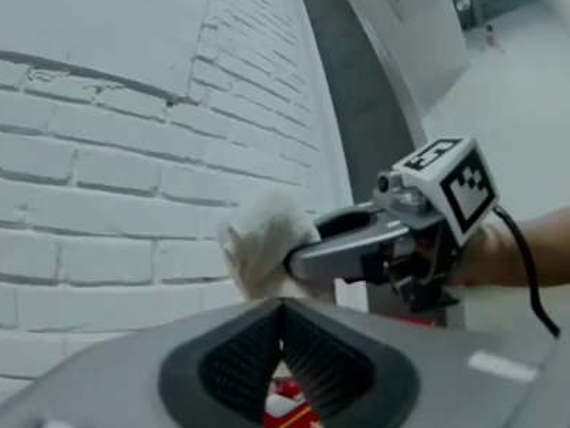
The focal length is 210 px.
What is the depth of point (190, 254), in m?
0.303
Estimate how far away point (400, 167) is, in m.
0.192
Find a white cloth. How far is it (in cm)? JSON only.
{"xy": [261, 231], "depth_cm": 15.0}
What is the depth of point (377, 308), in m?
0.473
